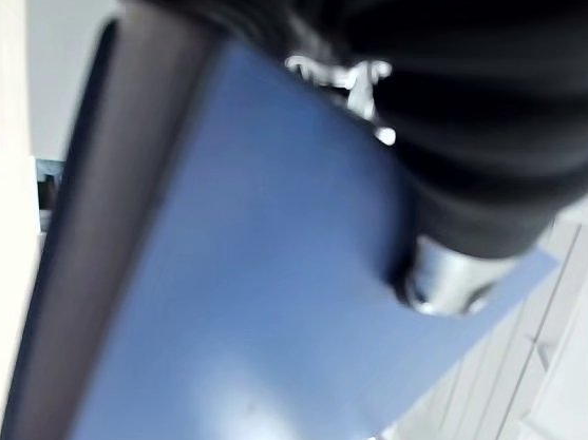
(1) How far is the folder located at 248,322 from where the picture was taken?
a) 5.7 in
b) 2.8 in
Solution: b
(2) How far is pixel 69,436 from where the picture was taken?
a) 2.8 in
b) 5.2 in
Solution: a
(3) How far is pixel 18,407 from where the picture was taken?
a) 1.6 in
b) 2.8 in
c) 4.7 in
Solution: b
